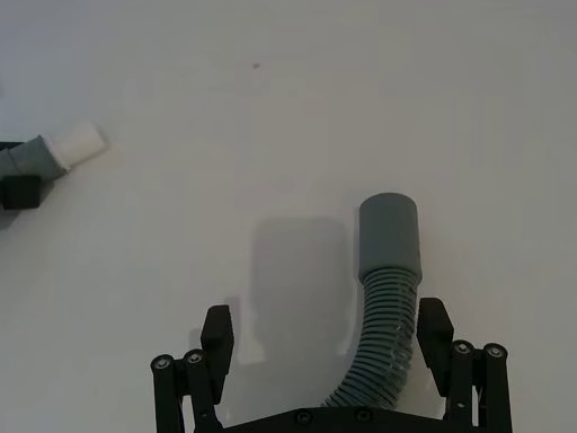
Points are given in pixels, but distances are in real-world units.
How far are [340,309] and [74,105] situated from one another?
22.2cm

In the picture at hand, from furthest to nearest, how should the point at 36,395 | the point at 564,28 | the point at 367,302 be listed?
the point at 564,28
the point at 36,395
the point at 367,302

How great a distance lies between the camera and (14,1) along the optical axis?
36.8 centimetres

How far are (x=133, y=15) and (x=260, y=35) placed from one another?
0.346 feet

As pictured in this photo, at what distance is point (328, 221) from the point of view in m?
0.236

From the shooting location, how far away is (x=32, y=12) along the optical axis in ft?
1.172

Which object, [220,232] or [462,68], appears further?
[462,68]

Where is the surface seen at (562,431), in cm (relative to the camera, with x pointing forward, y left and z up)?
(17.7, -11.5, -9.0)

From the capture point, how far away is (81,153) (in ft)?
0.877

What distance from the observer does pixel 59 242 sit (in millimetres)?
248

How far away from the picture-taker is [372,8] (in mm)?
312

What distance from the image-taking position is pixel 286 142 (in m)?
0.264

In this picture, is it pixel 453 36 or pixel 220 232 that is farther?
pixel 453 36

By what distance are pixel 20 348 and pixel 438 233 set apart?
218mm

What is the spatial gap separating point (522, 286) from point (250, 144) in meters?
0.166

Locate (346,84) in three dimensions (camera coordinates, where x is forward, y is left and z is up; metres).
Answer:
(0.281, -0.037, 0.084)

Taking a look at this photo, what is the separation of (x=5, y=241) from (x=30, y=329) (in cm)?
5.7

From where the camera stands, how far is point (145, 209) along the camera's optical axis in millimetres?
253

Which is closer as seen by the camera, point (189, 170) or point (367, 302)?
point (367, 302)

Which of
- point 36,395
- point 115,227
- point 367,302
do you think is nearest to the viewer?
point 367,302

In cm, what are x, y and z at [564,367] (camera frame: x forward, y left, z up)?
(18.8, -12.2, -6.7)

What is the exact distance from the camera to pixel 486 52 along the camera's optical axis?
11.03 inches

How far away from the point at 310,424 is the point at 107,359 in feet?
0.460
